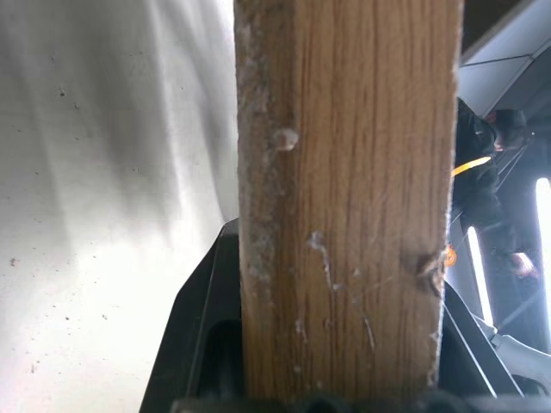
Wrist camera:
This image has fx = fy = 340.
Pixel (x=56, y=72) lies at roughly 12 cm from the camera.
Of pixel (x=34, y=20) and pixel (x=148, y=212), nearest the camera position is pixel (x=34, y=20).
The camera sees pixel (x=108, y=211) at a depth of 14 cm.
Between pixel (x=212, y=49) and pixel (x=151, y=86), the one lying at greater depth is pixel (x=212, y=49).
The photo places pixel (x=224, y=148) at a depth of 26 cm.
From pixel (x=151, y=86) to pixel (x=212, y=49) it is 10 cm.
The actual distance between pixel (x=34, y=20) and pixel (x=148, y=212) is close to 9 cm.
